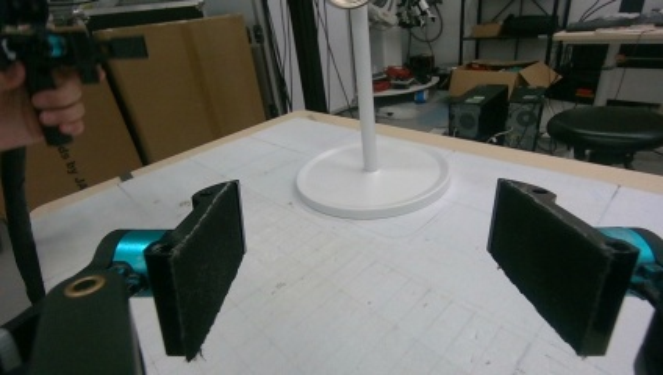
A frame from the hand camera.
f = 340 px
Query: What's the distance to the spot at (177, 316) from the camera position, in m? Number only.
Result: 0.06
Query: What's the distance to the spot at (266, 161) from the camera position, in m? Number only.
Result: 0.57
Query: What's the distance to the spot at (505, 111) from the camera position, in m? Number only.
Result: 1.93
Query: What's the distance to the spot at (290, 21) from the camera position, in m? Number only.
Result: 1.51
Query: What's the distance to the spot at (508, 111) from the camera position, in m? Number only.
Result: 1.74
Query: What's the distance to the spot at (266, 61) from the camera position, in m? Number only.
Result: 2.29
